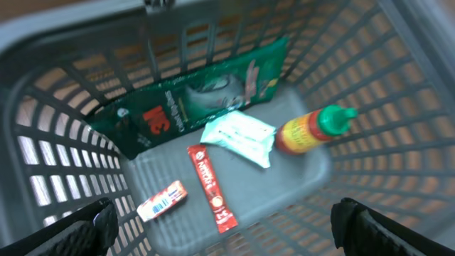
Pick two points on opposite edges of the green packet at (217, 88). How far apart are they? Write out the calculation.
Actual span ≈ 28.1 cm
Edge pixels: (106, 136), (283, 60)
Span in pixels = √((283 − 106)² + (136 − 60)²) = 193 px
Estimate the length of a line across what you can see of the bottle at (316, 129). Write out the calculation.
Actual span ≈ 4.6 cm
Edge pixels: (309, 113), (323, 142)
Span in pixels = √((323 − 309)² + (142 − 113)²) = 32 px
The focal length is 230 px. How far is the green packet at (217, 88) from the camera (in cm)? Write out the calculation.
Depth = focal length × actual span ÷ span in pixels = 230 × 28.1 ÷ 193 = 33.5 cm
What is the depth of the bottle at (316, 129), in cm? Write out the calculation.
Depth = focal length × actual span ÷ span in pixels = 230 × 4.6 ÷ 32 = 33.1 cm
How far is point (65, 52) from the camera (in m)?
0.188
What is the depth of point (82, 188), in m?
0.247
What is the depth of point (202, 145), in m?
0.407
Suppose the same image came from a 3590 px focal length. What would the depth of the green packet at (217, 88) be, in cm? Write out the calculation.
Depth = focal length × actual span ÷ span in pixels = 3590 × 28.1 ÷ 193 = 522.7 cm
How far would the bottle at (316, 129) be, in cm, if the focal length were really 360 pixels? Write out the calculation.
Depth = focal length × actual span ÷ span in pixels = 360 × 4.6 ÷ 32 = 51.7 cm
